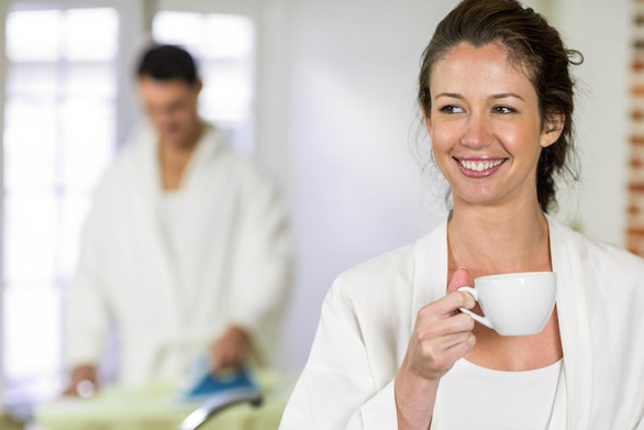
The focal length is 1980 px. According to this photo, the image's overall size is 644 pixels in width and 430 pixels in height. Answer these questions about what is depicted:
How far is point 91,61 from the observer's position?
5.64 metres

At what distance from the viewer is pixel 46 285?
5.69m

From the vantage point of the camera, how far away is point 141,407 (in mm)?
2989

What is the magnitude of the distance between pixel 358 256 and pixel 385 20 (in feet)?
2.21

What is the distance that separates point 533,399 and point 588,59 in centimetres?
301

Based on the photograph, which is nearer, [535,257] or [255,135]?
[535,257]

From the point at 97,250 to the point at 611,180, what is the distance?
46.3 inches

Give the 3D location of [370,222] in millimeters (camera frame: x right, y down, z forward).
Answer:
(118, 19, 4801)

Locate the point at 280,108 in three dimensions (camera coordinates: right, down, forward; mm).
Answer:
(-117, -304, 5647)

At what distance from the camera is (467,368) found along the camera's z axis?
1.66m

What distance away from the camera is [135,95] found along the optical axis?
5.58 metres

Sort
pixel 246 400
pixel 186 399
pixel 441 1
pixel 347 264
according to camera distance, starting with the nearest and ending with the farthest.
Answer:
1. pixel 246 400
2. pixel 186 399
3. pixel 441 1
4. pixel 347 264

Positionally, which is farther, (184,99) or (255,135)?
(255,135)

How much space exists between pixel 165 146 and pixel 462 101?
9.27 feet

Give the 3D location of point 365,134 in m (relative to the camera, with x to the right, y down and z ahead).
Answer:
(0.11, -0.20, 4.90)

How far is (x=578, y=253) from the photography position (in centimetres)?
173

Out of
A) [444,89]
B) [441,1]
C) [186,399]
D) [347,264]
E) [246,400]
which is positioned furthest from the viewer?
[347,264]

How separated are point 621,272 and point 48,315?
13.5 ft

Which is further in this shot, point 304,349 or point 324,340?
point 304,349

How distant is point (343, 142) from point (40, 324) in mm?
1106

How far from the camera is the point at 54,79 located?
5.60 meters

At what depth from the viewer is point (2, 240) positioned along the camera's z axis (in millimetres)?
5415

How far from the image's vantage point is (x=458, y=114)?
1.58m
